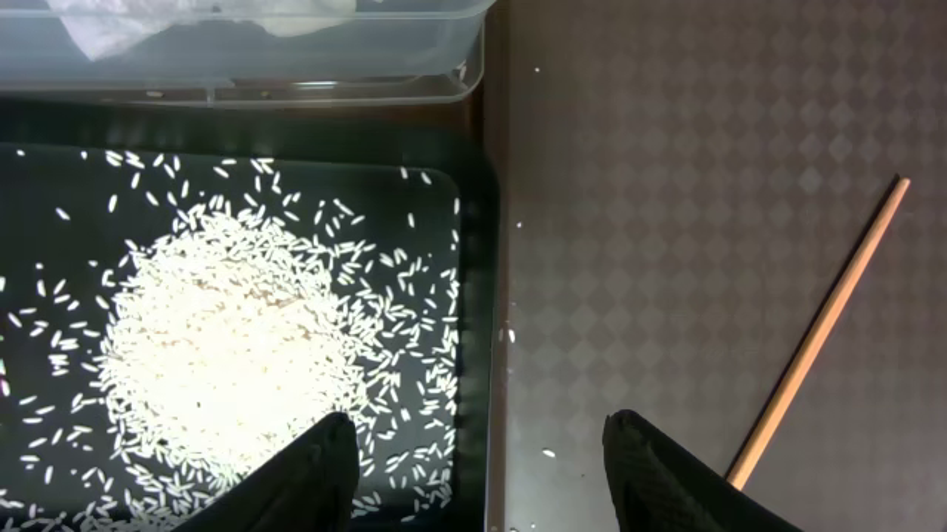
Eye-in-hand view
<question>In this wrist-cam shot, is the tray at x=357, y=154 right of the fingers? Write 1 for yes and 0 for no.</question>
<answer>0</answer>
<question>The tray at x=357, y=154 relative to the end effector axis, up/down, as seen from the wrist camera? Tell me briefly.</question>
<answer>Moving 24 millimetres up aligns it.</answer>
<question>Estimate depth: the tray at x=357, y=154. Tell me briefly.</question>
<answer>Somewhere near 212 millimetres.</answer>
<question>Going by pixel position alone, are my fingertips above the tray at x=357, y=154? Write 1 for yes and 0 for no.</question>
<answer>0.</answer>
